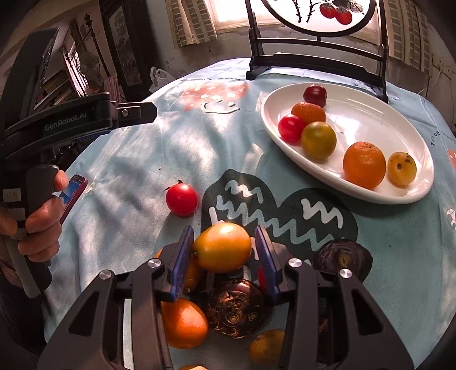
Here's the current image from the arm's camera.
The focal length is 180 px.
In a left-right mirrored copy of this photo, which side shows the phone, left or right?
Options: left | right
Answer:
right
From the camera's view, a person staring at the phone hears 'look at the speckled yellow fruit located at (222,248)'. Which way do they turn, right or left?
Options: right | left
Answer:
right
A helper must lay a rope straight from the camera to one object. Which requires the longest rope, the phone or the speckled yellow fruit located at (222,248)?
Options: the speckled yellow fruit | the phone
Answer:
the phone
